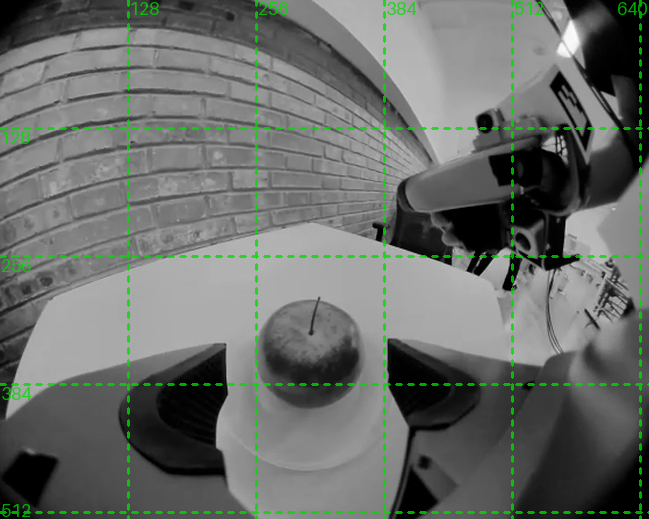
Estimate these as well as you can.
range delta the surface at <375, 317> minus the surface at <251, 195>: -20.5 cm
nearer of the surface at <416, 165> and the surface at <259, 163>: the surface at <259, 163>
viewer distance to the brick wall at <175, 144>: 25.0 cm
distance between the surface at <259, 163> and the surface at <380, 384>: 52.3 cm
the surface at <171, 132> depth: 23.3 cm
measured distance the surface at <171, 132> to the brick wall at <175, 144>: 2.7 cm
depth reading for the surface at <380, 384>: 14.5 cm
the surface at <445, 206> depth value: 9.2 cm
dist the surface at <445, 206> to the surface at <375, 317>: 17.6 cm
